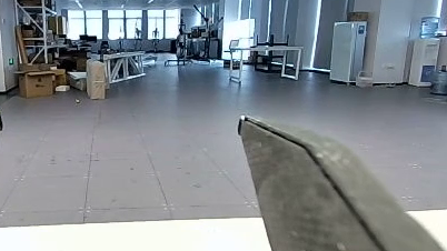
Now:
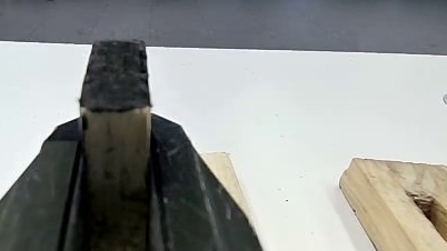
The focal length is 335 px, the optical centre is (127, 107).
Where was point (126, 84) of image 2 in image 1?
moved
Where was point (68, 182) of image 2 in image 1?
on the gripper
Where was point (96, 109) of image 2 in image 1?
moved
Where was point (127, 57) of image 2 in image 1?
moved
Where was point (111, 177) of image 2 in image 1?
moved
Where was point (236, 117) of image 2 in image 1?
out of view
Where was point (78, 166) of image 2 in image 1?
on the gripper
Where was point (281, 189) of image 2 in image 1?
out of view
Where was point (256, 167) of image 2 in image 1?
out of view
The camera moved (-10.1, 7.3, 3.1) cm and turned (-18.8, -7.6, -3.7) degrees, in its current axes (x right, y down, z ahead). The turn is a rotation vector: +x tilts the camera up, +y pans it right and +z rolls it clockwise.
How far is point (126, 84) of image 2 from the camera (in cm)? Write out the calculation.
In image 1: it moved, so can't triangulate
Depth by eye ≈ 7.0 cm
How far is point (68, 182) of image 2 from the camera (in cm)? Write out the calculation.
In image 1: it moves with the camera, so can't triangulate
Depth by eye ≈ 6.7 cm
